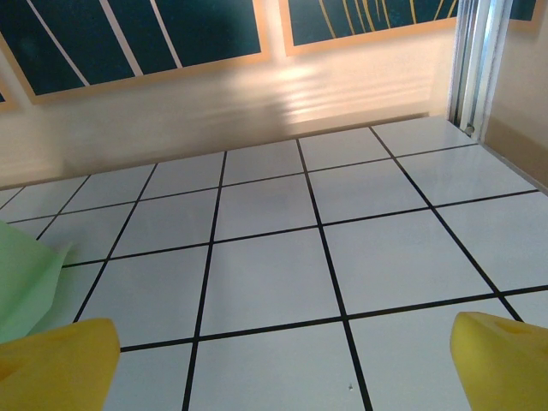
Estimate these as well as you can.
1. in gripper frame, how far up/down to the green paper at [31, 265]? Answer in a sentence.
The up/down move of the end effector in its own frame that lines it up with the green paper at [31, 265] is 10.6 centimetres down.
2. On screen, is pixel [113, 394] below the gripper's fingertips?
Yes.
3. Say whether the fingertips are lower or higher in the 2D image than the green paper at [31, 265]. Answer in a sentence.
The fingertips are lower in the 2D image.
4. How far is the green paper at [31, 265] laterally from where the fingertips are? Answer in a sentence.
The horizontal offset in the image from the tool tip to the green paper at [31, 265] is 21.8 centimetres to the left.
